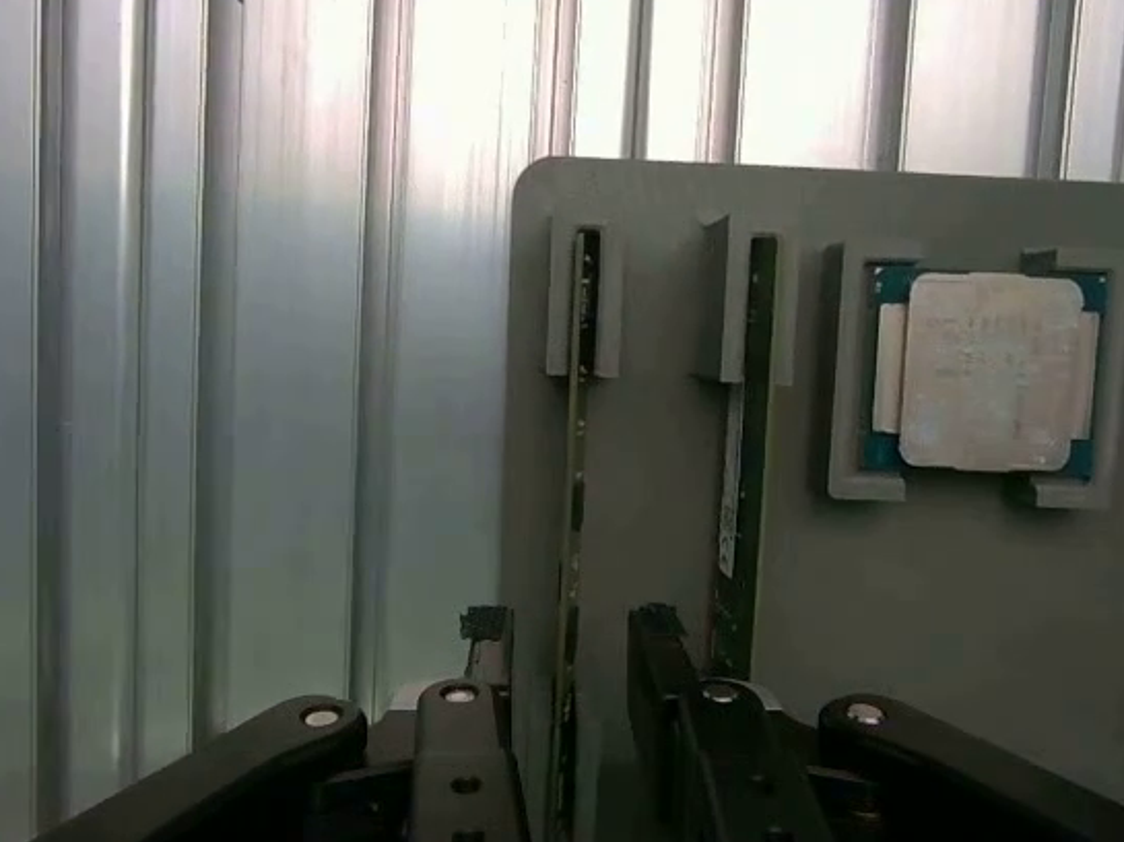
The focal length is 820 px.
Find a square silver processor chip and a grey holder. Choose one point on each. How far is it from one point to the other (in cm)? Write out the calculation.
Square silver processor chip: pixel (993, 372), depth ≈ 17.7 cm
Grey holder: pixel (658, 494), depth ≈ 19.2 cm
Gap across the image ≈ 7.7 cm
Depth gap = 19.2 - 17.7 = 1.5 cm
Distance = sqrt(gap across the image^2 + depth gap^2) = sqrt(7.7^2 + 1.5^2) = 7.8 cm
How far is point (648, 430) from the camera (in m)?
0.192
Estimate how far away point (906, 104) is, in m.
0.193
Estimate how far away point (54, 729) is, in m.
0.204
